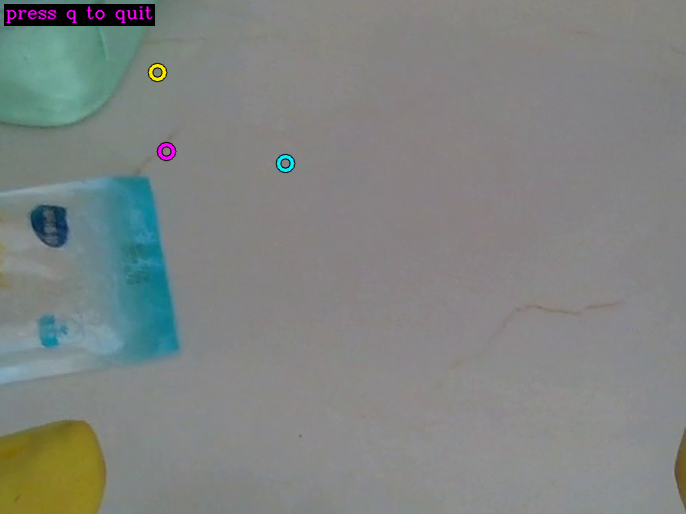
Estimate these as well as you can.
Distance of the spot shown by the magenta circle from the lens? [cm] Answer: 30.8 cm.
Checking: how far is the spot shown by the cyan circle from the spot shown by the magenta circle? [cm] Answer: 6.2 cm.
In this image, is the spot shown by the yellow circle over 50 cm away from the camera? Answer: Nope.
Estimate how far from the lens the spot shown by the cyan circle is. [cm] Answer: 31.9 cm.
